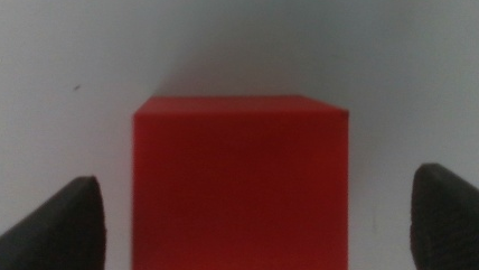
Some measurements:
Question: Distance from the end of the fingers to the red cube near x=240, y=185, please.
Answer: I'd put it at 0.8 cm.

